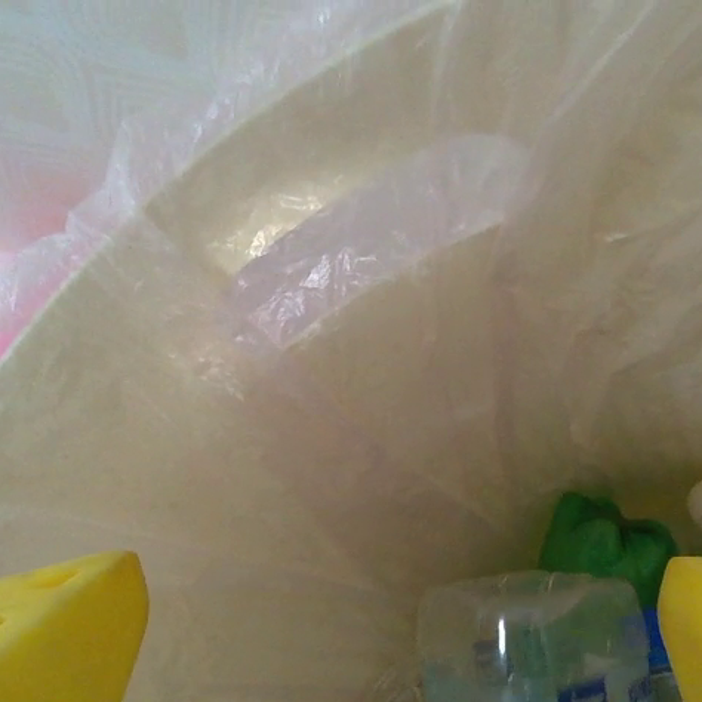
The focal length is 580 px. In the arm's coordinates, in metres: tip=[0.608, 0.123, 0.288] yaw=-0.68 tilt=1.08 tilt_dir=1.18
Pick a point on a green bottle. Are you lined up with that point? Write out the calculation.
Green bottle: pixel (607, 541)
Where the gripper would land, going straight down: (556, 648)
Error right in the image ≈ 0.003 m
Error up in the image ≈ 0.054 m
Image right, in the arm's axes = (cos(yaw), sin(yaw)) = (cos(-0.68), sin(-0.68)) = (0.778, -0.629)
Image up, in the arm's axes = (-sin(yaw), cos(yaw)) = (0.629, 0.778)
Move = error right × image right + error up × image up = 0.003 × (0.778, -0.629) + 0.054 × (0.629, 0.778) = (0.036, 0.040) m
Target = tip + move = (0.608, 0.123) + (0.036, 0.040) = (0.644, 0.163) m
Length of the move = √(0.036² + 0.040²) = 0.054 m
Lined up (within 0.02 m)? 0.054 ≥ 0.02, so no
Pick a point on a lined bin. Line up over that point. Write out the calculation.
Lined bin: pixel (370, 370)
Where the gripper would land, going straight down: (556, 648)
Error right in the image ≈ -0.032 m
Error up in the image ≈ 0.071 m
Image right, in the arm's axes = (cos(yaw), sin(yaw)) = (cos(-0.68), sin(-0.68)) = (0.778, -0.629)
Image up, in the arm's axes = (-sin(yaw), cos(yaw)) = (0.629, 0.778)
Move = error right × image right + error up × image up = -0.032 × (0.778, -0.629) + 0.071 × (0.629, 0.778) = (0.020, 0.075) m
Target = tip + move = (0.608, 0.123) + (0.020, 0.075) = (0.628, 0.198) m
Length of the move = √(0.020² + 0.075²) = 0.078 m
Lined up before moving (within 0.02 m)? 0.078 ≥ 0.02, so no
